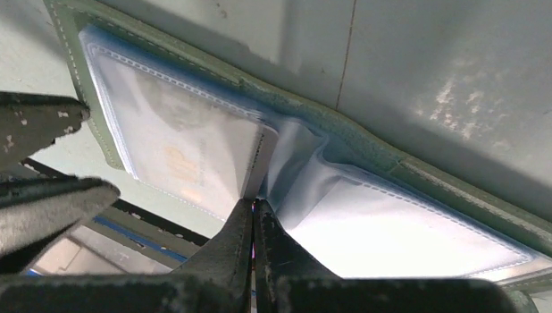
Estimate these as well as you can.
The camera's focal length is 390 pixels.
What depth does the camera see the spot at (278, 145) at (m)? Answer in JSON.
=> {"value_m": 0.108}
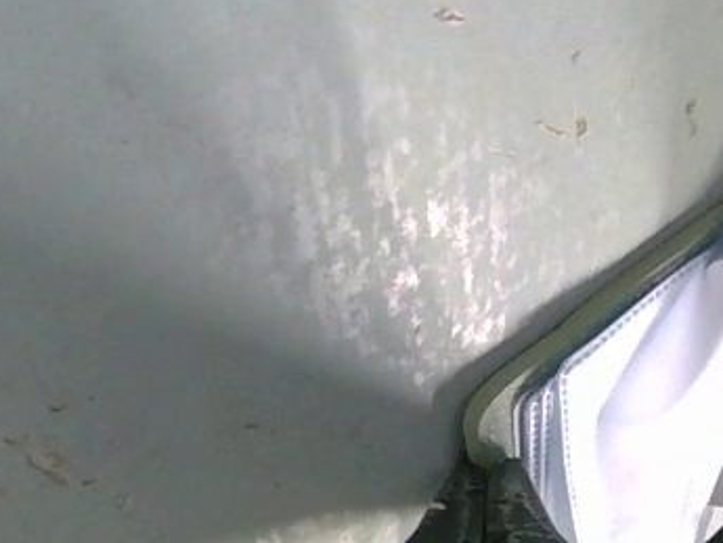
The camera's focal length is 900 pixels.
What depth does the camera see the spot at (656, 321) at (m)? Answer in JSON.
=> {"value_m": 0.151}
